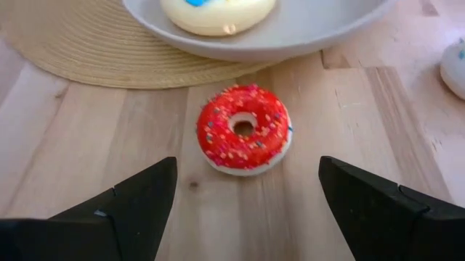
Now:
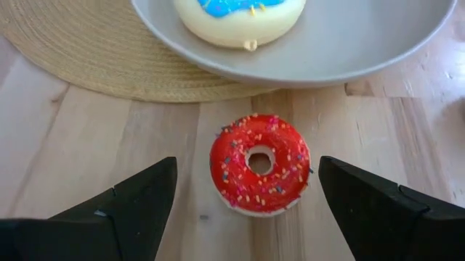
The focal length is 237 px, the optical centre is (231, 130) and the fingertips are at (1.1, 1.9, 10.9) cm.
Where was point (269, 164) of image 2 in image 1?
[252, 128]
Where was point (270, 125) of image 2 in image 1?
[250, 93]
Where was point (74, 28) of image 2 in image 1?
[75, 35]
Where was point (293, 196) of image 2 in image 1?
[274, 151]
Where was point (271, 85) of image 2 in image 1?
[252, 60]
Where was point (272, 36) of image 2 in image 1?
[251, 21]
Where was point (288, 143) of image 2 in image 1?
[267, 105]
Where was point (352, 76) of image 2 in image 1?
[325, 37]
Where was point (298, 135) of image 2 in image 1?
[277, 98]
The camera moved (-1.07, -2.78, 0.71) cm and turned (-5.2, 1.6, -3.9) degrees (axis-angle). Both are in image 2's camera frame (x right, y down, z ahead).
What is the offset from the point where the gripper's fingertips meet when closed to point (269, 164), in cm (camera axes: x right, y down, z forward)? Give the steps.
In image 1: (252, 128)
Lens distortion: small
With the camera's turn undone = (252, 128) rotated by (5.2, -1.6, 3.9) degrees = (246, 108)
Parallax in y = 108 - 164 = -56 px
Pixels from centre = 108 - 130 = -22 px
Depth = (focal length * move down - pixels from centre * move ahead) / parallax = (237 * (-2.78) - (-22) * 0.71) / (-56) = (-658.86 - (-15.62)) / (-56) = -643.24 / (-56) = 11.5 cm
Right of the camera = (x - centre x) * depth / focal length = (269 - 231) * 11.5 / 237 = 1.8 cm
Down from the camera = (y - centre y) * depth / focal length = (164 - 130) * 11.5 / 237 = 1.6 cm
Offset = (right, down, depth) - fingertips = (1.8, 1.6, 11.5) - (1.1, 1.9, 10.9) = (0.7, -0.3, 0.6) cm
Between the fingers? maybe
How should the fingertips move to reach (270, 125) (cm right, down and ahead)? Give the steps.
In image 1: (250, 93)
Lens distortion: small
With the camera's turn undone = (250, 93) rotated by (5.2, -1.6, 3.9) degrees = (247, 72)
Parallax in y = 72 - 125 = -53 px
Pixels from centre = 72 - 130 = -58 px
Depth = (focal length * move down - pixels from centre * move ahead) / parallax = (237 * (-2.78) - (-58) * 0.71) / (-53) = (-658.86 - (-41.18)) / (-53) = -617.68 / (-53) = 11.7 cm
Right of the camera = (x - centre x) * depth / focal length = (270 - 231) * 11.7 / 237 = 1.9 cm
Down from the camera = (y - centre y) * depth / focal length = (125 - 130) * 11.7 / 237 = -0.2 cm
Offset = (right, down, depth) - fingertips = (1.9, -0.2, 11.7) - (1.1, 1.9, 10.9) = (0.8, -2.1, 0.8) cm
Between the fingers? maybe
